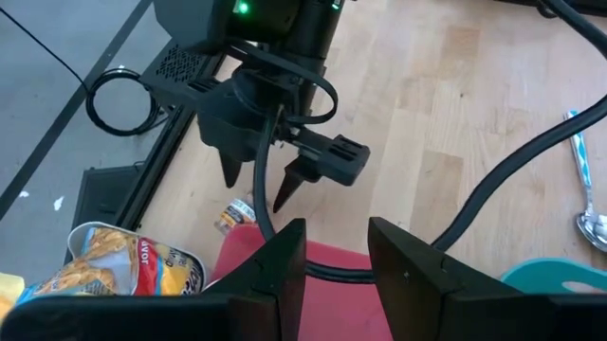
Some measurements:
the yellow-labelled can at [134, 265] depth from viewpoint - 0.203 m
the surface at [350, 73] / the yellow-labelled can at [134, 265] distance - 0.353 m
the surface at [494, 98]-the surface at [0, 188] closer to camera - the surface at [494, 98]
